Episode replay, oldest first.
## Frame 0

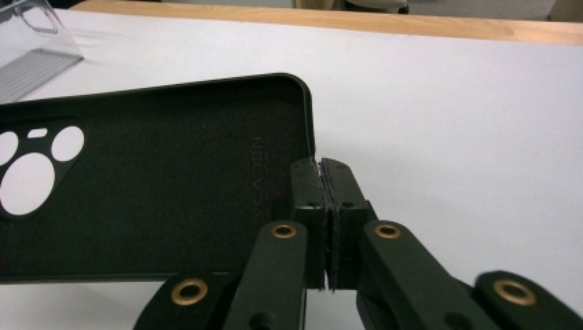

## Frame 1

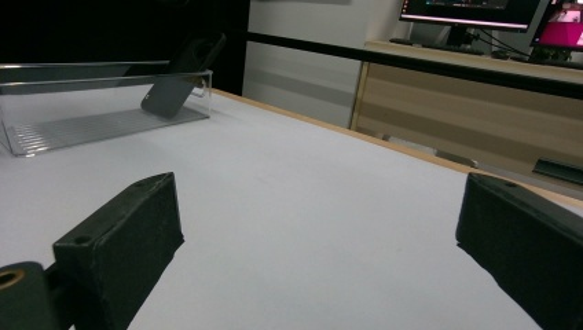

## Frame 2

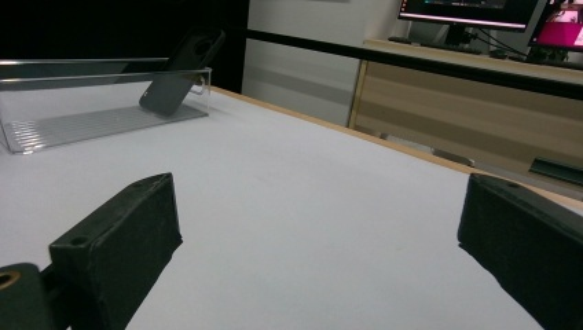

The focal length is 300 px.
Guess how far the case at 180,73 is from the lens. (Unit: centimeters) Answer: 41.7
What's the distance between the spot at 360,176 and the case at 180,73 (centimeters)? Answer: 28.3
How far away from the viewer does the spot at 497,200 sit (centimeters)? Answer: 8.3
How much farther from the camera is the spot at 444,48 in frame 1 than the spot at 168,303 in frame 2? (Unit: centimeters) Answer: 126.9
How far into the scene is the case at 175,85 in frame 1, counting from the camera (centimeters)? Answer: 41.9
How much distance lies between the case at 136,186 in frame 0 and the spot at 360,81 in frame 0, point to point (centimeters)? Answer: 21.2
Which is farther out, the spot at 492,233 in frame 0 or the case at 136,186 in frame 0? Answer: spot at 492,233 in frame 0
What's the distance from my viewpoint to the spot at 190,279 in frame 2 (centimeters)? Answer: 18.6
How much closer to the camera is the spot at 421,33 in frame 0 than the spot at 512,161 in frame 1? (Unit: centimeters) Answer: 89.3
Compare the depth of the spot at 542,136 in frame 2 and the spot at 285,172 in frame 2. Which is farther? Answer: spot at 542,136 in frame 2
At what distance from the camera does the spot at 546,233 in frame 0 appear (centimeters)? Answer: 15.6
